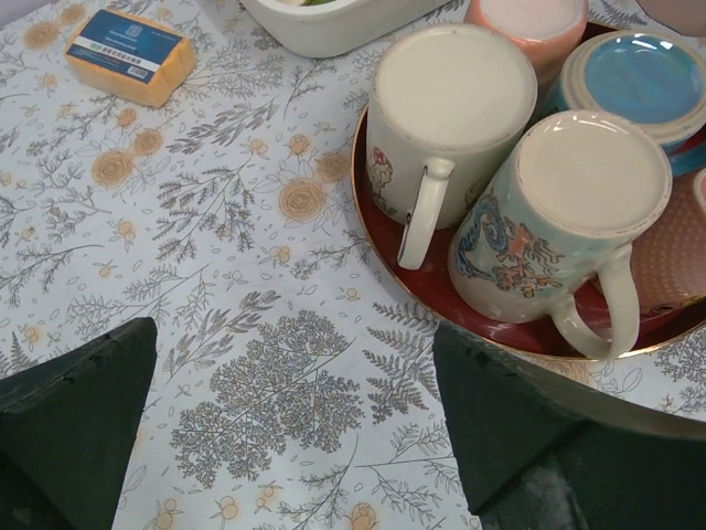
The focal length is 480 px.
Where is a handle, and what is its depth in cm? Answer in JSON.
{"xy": [437, 171], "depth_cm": 28.6}
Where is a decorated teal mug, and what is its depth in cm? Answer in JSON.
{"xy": [634, 74], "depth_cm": 28.1}
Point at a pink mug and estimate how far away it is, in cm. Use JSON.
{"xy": [699, 248], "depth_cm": 26.4}
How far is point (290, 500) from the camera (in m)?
0.329
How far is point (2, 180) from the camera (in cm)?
44.9
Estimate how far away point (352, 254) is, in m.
0.385
